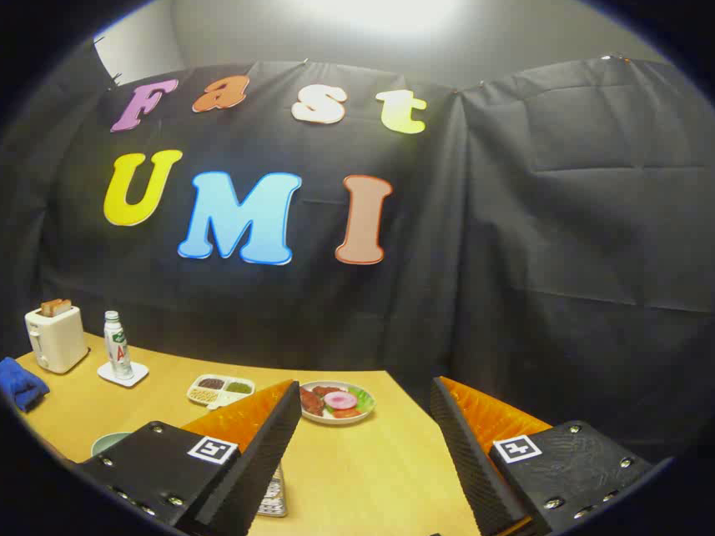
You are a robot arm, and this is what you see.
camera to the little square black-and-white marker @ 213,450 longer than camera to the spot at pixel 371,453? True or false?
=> false
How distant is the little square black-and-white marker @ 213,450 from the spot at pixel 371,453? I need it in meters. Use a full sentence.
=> distance from the spot at pixel 371,453 to the little square black-and-white marker @ 213,450 is roughly 0.433 meters
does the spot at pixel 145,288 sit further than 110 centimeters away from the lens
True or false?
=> false
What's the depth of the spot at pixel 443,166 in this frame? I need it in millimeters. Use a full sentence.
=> The distance between the lens and the spot at pixel 443,166 is 842 millimeters.
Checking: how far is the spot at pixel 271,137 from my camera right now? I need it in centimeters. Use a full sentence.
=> The spot at pixel 271,137 has a depth from the camera of 76.7 centimeters.
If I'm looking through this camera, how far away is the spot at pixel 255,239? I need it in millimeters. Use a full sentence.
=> From where the picture was taken, the spot at pixel 255,239 is about 751 millimeters away.
